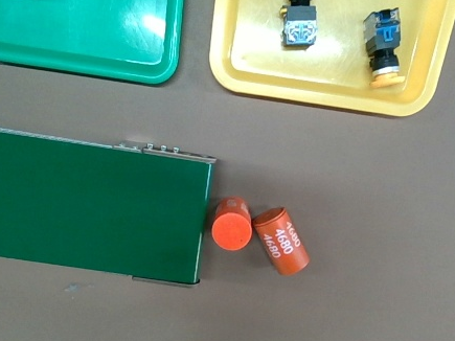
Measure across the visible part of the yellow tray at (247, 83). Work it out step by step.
Real span ≈ 26.8 cm
Edge pixels: (210, 47), (447, 47)
Apparent span = 447 - 210 = 237 px
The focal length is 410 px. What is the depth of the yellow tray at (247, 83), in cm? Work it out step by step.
Depth = focal length × real span / apparent span = 410 × 26.8 / 237 = 46.4 cm
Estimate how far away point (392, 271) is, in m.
0.567
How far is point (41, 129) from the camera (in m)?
0.508
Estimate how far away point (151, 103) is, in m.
0.499
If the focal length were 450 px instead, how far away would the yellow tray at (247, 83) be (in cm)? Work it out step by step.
Depth = focal length × real span / apparent span = 450 × 26.8 / 237 = 50.9 cm
